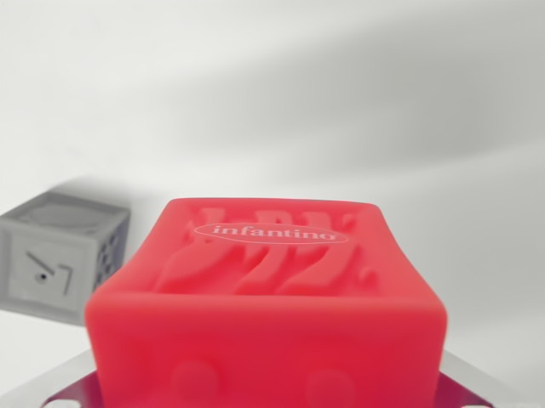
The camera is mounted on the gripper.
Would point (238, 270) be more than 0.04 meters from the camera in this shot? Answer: Yes
